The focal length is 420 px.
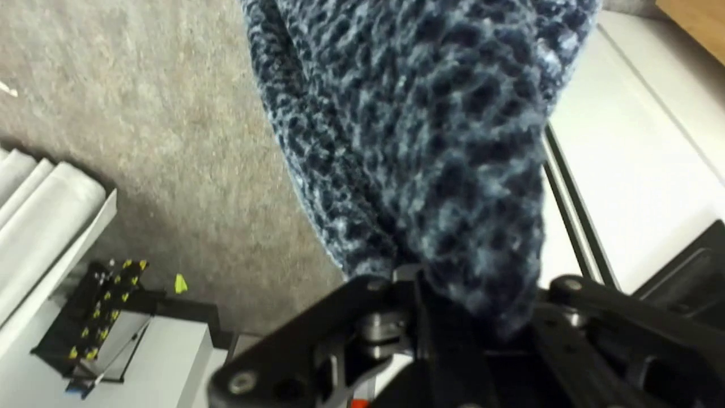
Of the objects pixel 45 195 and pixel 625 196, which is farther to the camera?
pixel 45 195

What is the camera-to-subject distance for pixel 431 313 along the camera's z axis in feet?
0.329

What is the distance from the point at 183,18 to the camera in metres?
1.500

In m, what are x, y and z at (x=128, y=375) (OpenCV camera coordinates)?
(-1.582, 1.152, 2.806)

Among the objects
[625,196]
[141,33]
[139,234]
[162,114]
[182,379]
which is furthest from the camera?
[182,379]

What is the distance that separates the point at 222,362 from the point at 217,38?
2.568 meters

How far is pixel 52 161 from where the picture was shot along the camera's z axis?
209.5 centimetres

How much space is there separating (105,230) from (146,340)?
944 mm

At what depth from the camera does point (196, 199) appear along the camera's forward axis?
7.125 ft

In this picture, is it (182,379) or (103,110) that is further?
(182,379)

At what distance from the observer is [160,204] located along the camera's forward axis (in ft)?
7.364

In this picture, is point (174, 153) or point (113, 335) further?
point (113, 335)

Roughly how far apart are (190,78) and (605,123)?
1.475 meters

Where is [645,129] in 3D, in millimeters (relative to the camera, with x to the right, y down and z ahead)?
(628, -168, 924)

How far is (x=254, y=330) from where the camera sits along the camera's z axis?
3.174 metres

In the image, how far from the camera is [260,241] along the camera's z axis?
2373mm

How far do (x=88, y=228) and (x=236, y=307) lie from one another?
112.4 cm

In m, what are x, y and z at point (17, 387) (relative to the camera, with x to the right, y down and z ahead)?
(-2.081, 1.105, 2.512)

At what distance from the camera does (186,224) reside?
2.338 m

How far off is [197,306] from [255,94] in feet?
6.243

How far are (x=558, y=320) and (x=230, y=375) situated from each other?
7.5 centimetres

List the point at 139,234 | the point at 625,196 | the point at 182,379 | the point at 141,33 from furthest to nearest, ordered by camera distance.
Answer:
the point at 182,379
the point at 139,234
the point at 141,33
the point at 625,196

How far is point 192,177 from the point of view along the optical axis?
2066mm
